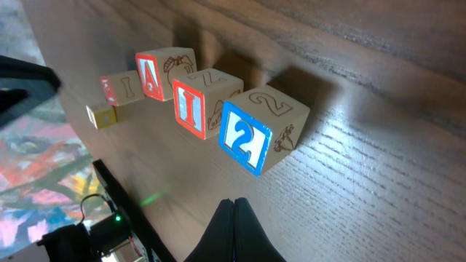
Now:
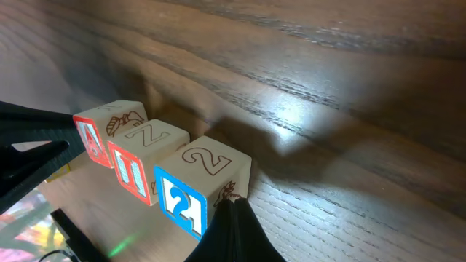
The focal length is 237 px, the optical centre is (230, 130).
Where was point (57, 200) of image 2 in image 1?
[98, 151]
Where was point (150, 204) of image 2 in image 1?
[204, 138]
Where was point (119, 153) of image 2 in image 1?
[182, 90]
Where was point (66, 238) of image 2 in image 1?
[104, 185]
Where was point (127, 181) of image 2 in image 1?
[185, 117]
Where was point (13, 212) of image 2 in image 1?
[58, 160]
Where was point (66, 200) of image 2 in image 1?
[108, 151]
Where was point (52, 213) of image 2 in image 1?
[94, 162]
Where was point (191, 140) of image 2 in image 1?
[244, 88]
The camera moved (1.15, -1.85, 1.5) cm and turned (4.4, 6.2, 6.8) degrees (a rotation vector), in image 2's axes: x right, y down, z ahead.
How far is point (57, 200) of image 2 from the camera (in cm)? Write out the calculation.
Same point in image 1: (98, 151)
Lens distortion: small
Without the rotation = (98, 151) rotated by (-4.4, -6.2, -6.8) degrees = (65, 190)
Shift in y = 190 - 200 = -10 px
Pixels from centre = 190 - 130 = 60 px
Depth = (focal length · move down - pixels from centre · move ahead) / shift = (237 · (-1.85) - 60 · 1.5) / (-10) = (-438.45 - 90) / (-10) = -528.45 / (-10) = 52.8 cm
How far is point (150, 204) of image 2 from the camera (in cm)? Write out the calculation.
Same point in image 1: (204, 138)
Lens distortion: small
Without the rotation = (204, 138) rotated by (-4.4, -6.2, -6.8) degrees = (180, 161)
Shift in y = 161 - 204 = -43 px
Pixels from centre = 161 - 130 = 31 px
Depth = (focal length · move down - pixels from centre · move ahead) / shift = (237 · (-1.85) - 31 · 1.5) / (-43) = (-438.45 - 46.5) / (-43) = -484.95 / (-43) = 11.3 cm
